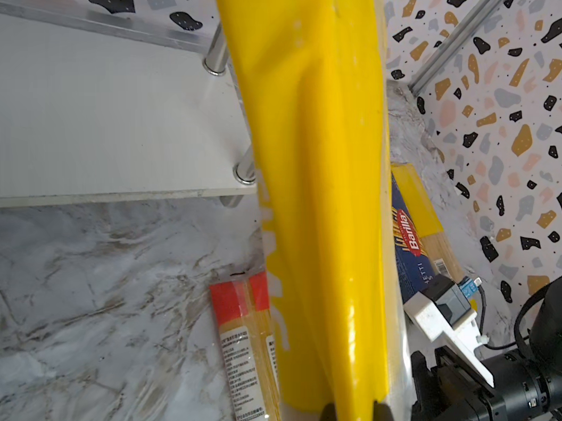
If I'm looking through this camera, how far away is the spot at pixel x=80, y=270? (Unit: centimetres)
42.2
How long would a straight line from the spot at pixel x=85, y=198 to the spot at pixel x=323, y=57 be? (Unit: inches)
14.6
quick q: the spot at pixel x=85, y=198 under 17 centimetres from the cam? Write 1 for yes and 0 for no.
0
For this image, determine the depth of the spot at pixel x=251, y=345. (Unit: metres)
0.412
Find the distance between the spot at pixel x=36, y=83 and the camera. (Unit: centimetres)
42.4
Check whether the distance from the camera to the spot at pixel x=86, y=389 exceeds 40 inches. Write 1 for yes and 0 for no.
0
